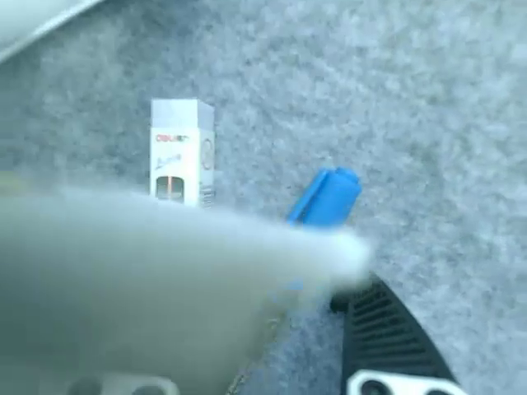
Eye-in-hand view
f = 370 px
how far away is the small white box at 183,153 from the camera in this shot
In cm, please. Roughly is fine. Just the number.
11
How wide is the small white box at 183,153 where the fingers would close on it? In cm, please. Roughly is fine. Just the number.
2
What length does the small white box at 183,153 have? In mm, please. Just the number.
31
